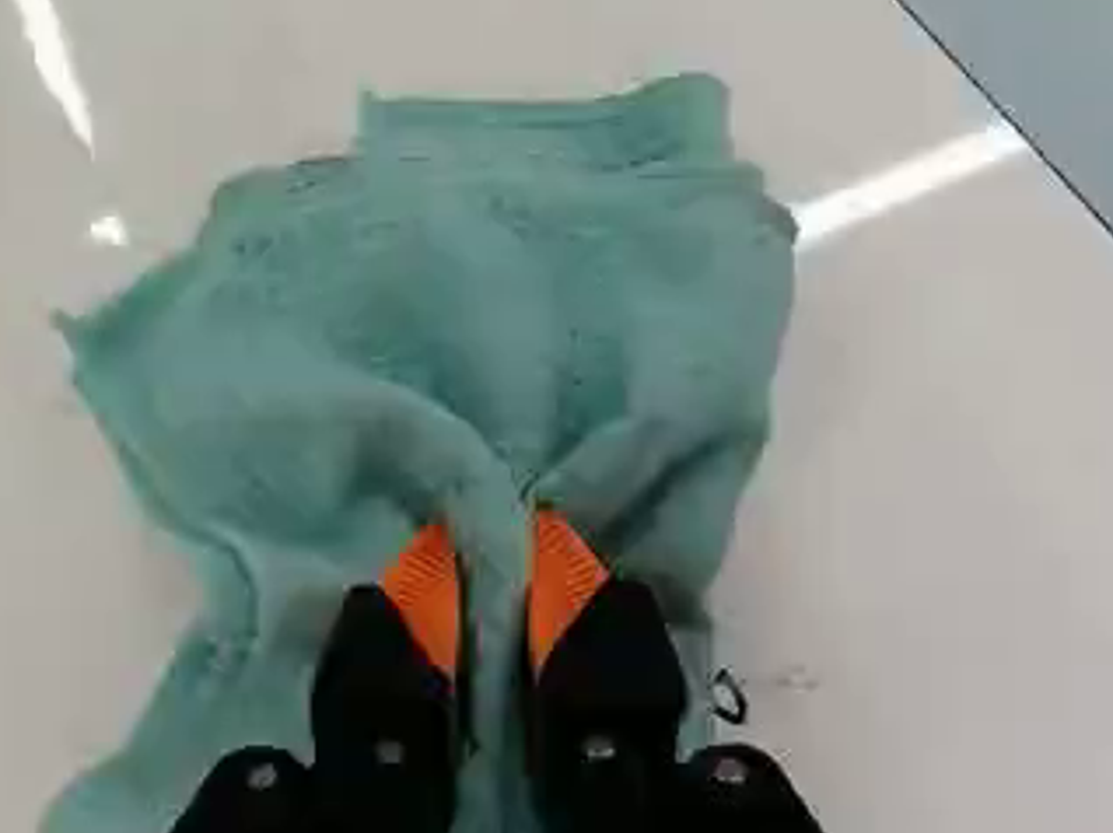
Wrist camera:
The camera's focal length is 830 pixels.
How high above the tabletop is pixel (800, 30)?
about 0.000 m

